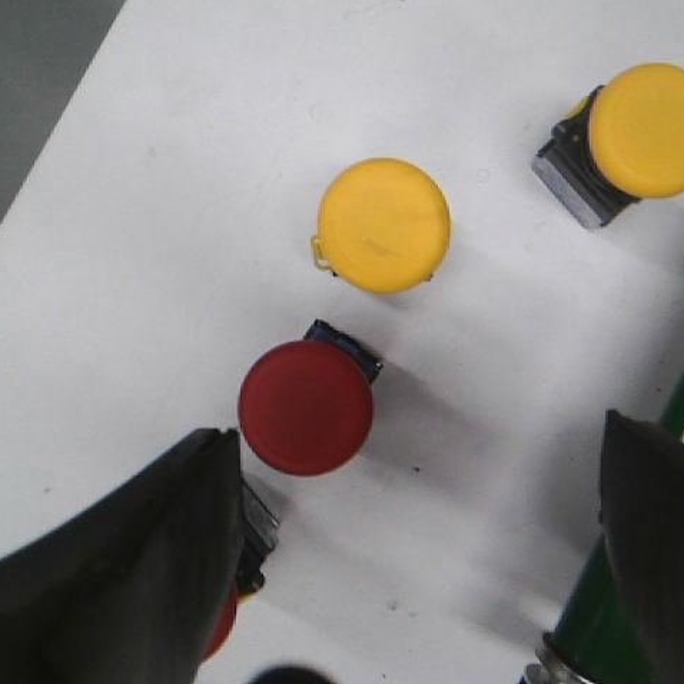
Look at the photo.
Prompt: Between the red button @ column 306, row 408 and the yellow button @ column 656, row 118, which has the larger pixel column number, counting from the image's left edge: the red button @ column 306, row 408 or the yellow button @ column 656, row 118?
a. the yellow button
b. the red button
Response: a

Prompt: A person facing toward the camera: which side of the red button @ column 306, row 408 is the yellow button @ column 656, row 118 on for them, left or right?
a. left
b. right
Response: a

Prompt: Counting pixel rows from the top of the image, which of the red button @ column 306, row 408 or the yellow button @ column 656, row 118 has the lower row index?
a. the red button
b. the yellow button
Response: b

